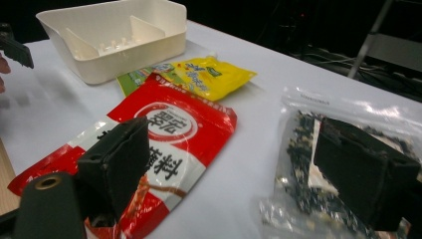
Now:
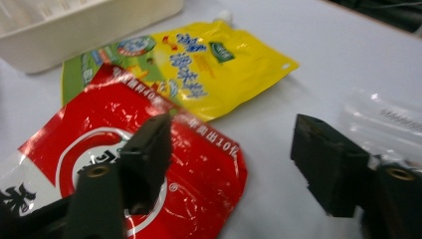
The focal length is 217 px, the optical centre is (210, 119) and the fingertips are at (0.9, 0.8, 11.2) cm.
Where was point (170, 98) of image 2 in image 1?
[190, 90]
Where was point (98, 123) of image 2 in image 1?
[153, 100]
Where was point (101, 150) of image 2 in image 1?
[158, 111]
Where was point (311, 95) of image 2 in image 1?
[266, 92]
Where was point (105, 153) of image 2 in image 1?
[161, 112]
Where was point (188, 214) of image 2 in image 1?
[208, 134]
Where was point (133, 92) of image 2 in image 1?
[169, 87]
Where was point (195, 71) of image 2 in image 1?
[201, 79]
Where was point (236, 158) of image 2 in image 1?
[231, 115]
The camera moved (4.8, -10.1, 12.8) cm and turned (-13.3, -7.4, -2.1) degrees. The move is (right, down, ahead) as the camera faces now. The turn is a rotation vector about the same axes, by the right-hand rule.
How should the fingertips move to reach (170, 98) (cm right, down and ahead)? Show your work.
Match in image 1: (190, 90)
Lens distortion: small
With the camera's turn undone = (190, 90) rotated by (13.3, 7.4, 2.1) degrees = (220, 36)
Parallax in y = 36 − 98 = -62 px
Pixels from centre = 36 − 119 = -83 px
Depth = (focal length × move down − pixels from centre × move ahead) ÷ parallax = (217 × (-10.1) − (-83) × 12.8) ÷ (-62) = (-2191.7 − (-1062.4)) ÷ (-62) = -1129.3 ÷ (-62) = 18.2 cm
Right of the camera = (x − centre x) × depth ÷ focal length = (170 − 210) × 18.2 ÷ 217 = -3.4 cm
Down from the camera = (y − centre y) × depth ÷ focal length = (98 − 119) × 18.2 ÷ 217 = -1.8 cm
From the fingertips = (right, down, depth) − fingertips = (-3.4, -1.8, 18.2) − (0.9, 0.8, 11.2) = (-4.3, -2.6, 7.0) cm
Is that point where the fingertips would close? no
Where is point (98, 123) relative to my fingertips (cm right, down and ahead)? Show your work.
Match in image 1: (153, 100)
Lens distortion: small
With the camera's turn undone = (153, 100) rotated by (13.3, 7.4, 2.1) degrees = (182, 47)
Parallax in x = 182 − 98 = 84 px
Pixels from centre = 182 − 210 = -28 px
Depth = (focal length × move right − pixels from centre × move ahead) ÷ parallax = (217 × 4.8 − (-28) × 12.8) ÷ 84 = (1041.6 − (-358.4)) ÷ 84 = 1400 ÷ 84 = 16.7 cm
Right of the camera = (x − centre x) × depth ÷ focal length = (98 − 210) × 16.7 ÷ 217 = -8.6 cm
Down from the camera = (y − centre y) × depth ÷ focal length = (123 − 119) × 16.7 ÷ 217 = 0.3 cm
From the fingertips = (right, down, depth) − fingertips = (-8.6, 0.3, 16.7) − (0.9, 0.8, 11.2) = (-9.5, -0.5, 5.5) cm
Is that point where the fingertips would close? no
